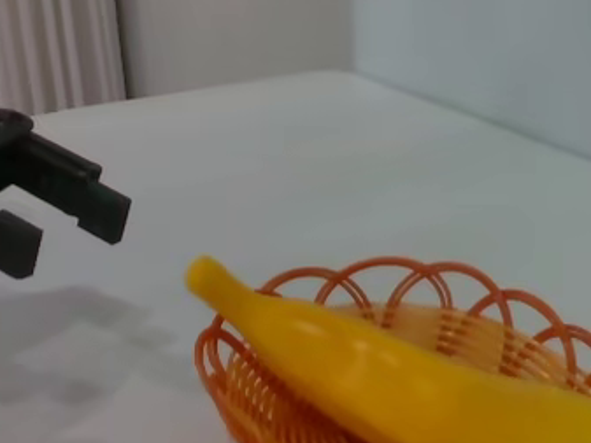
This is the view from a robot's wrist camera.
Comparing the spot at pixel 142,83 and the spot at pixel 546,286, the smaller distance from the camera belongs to the spot at pixel 546,286.
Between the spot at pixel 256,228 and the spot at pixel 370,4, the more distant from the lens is the spot at pixel 370,4.
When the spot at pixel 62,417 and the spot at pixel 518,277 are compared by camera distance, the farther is the spot at pixel 518,277.
